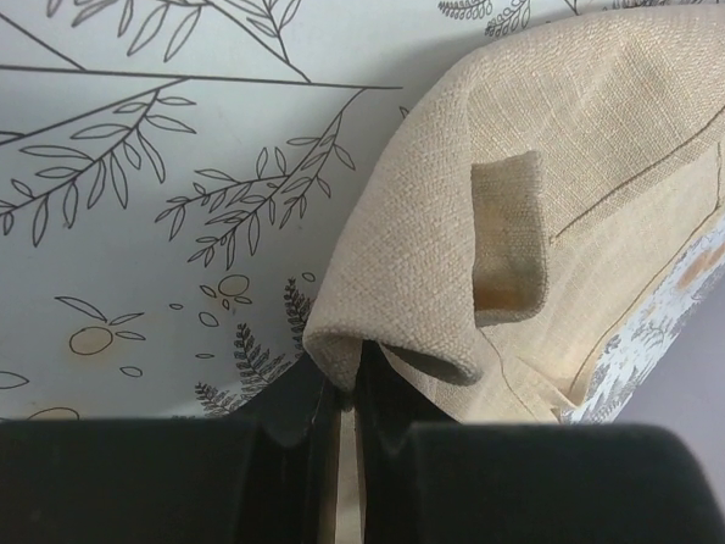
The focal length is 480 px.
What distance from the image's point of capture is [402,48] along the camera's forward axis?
0.111 metres

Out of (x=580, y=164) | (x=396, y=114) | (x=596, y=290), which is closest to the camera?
(x=396, y=114)

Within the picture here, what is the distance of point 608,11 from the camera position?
0.140 meters

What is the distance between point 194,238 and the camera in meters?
0.105

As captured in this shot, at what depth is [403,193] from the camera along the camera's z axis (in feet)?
0.332

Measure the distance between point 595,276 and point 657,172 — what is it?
0.256ft

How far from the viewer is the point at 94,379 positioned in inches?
4.29

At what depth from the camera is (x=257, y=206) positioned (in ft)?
0.363

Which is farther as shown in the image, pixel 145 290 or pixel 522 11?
pixel 522 11

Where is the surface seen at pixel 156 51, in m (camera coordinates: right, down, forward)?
(-0.036, -0.038, 0.082)

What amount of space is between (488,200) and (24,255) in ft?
0.338

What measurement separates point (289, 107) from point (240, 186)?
0.020 metres

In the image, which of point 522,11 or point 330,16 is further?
point 522,11

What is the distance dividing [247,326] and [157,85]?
0.215ft

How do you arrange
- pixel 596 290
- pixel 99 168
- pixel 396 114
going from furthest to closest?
pixel 596 290, pixel 396 114, pixel 99 168

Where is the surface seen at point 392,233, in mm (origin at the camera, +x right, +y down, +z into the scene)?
(6, -8, 98)

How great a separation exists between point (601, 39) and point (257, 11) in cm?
10.3

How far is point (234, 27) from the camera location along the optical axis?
0.087m

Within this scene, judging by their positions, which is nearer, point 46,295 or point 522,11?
point 46,295

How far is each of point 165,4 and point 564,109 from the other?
0.118 metres

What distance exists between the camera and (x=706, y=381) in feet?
1.647

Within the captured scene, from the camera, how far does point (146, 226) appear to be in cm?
9.7

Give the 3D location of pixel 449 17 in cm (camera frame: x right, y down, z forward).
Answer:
(2.1, -6.0, 11.4)
